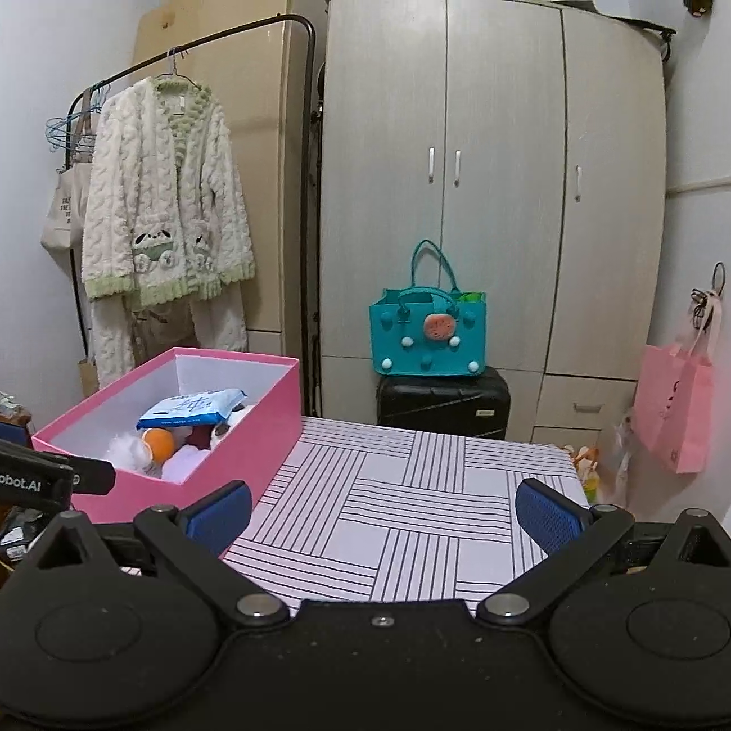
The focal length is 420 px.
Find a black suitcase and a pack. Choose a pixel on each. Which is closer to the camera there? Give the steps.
Black suitcase: pixel (443, 402), depth ≈ 106.9 cm
Pack: pixel (193, 409), depth ≈ 46.4 cm
Compare the depths: 46.4 < 106.9
Answer: pack
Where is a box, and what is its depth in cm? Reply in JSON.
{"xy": [243, 433], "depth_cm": 38.3}
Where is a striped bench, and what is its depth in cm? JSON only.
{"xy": [418, 506], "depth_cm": 44.5}
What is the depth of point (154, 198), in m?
0.885
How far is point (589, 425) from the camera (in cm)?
129.2
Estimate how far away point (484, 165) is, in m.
1.024
